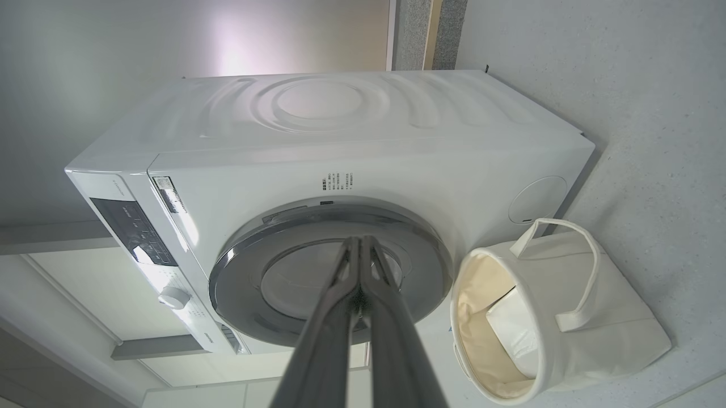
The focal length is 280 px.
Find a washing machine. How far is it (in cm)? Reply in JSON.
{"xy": [253, 168], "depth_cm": 39.3}
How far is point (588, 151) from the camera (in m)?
0.46
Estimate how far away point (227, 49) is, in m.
1.12
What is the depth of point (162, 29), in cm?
105.3
